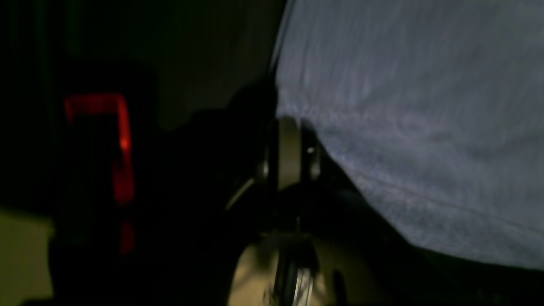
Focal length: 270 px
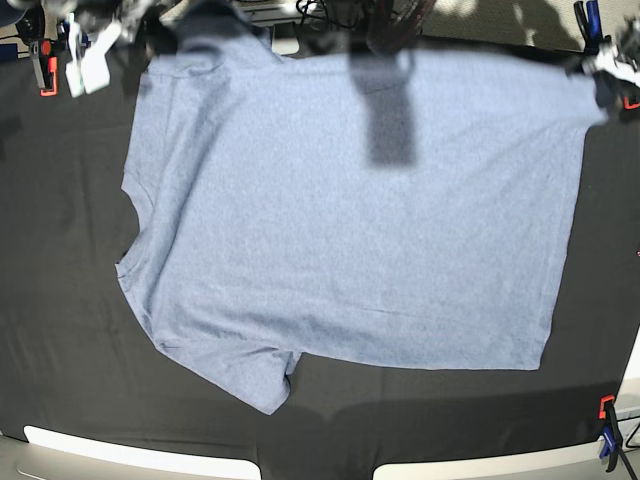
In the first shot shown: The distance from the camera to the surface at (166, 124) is 7 in.
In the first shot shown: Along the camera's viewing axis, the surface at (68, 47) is 6 in out.
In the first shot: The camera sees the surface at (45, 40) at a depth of 6 in.
